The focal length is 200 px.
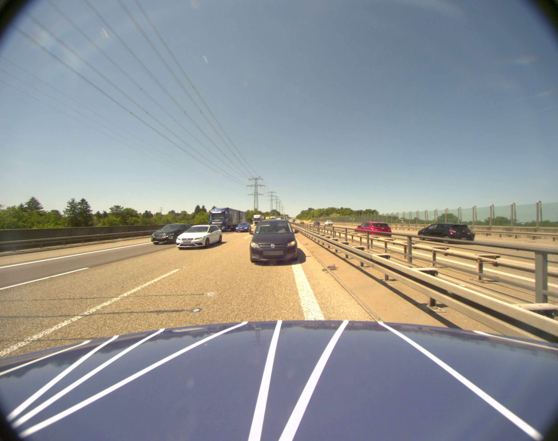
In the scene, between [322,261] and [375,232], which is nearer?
[322,261]

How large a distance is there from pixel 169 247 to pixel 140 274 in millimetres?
7635

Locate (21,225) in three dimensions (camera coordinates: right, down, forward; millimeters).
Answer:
(-98655, 936, 74664)

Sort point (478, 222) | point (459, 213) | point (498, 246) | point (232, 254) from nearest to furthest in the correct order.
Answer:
point (232, 254), point (498, 246), point (478, 222), point (459, 213)

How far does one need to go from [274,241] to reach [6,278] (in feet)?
29.2

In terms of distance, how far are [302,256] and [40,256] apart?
15.1 m

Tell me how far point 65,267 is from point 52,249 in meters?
8.70

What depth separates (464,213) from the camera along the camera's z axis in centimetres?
2551

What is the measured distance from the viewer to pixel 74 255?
36.6 ft

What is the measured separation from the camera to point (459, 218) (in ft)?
86.4

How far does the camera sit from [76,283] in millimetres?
5791

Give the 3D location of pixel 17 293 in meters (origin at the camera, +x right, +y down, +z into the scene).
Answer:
(-6.76, 1.83, 5.04)

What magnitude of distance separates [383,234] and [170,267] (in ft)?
42.7

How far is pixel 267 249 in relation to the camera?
666cm

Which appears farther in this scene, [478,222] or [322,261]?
[478,222]

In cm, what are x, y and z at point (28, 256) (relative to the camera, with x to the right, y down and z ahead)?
(-1463, 196, 1139)

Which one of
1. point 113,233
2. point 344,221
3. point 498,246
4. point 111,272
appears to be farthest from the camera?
point 344,221

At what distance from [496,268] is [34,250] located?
22248 millimetres

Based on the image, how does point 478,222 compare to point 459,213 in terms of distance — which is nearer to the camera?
point 478,222

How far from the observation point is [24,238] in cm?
1287

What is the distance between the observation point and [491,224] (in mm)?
22046

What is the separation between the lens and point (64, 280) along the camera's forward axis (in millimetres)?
6144

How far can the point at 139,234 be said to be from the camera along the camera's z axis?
2161cm
